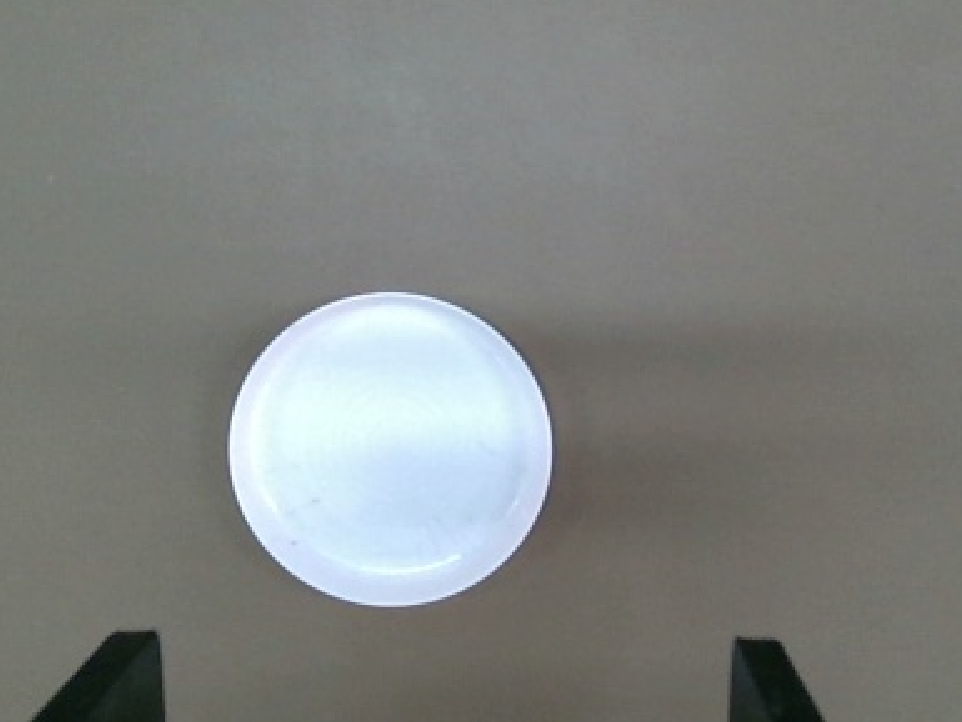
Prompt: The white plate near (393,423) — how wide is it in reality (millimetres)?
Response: 184 mm, roughly.

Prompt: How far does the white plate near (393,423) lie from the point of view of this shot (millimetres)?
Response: 567 mm.

